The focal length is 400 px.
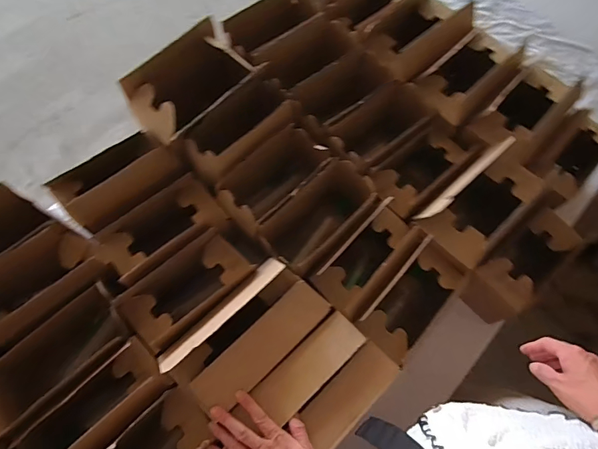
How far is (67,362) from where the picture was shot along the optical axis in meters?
0.696

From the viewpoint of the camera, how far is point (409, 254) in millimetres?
660

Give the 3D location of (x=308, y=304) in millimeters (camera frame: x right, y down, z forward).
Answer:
(16, 125, 635)

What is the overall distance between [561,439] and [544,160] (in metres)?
0.558

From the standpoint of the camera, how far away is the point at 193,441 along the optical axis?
592 millimetres

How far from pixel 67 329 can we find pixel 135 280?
0.165 m

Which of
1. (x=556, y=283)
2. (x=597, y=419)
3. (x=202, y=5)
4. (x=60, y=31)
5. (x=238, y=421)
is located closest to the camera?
(x=597, y=419)

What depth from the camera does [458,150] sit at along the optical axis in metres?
0.749

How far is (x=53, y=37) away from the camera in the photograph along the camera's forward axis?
1684mm

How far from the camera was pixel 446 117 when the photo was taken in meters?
0.744

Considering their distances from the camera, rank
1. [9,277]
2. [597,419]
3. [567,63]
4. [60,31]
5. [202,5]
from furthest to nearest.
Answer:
[202,5] > [60,31] > [567,63] > [9,277] > [597,419]

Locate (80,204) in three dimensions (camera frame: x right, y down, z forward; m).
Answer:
(-0.383, -0.036, 0.722)

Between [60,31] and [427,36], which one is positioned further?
[60,31]

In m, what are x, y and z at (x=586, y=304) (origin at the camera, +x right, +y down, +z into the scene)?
(0.946, 0.261, 1.277)

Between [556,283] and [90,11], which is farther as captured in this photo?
[90,11]

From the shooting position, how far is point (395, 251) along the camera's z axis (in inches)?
25.81

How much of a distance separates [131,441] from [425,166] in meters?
0.768

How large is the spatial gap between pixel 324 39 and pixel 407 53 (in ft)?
0.560

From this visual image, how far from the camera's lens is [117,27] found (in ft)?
5.799

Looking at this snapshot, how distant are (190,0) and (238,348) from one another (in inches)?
72.50

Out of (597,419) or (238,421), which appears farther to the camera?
(238,421)

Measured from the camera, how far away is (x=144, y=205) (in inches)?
27.05

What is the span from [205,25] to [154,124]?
210 mm
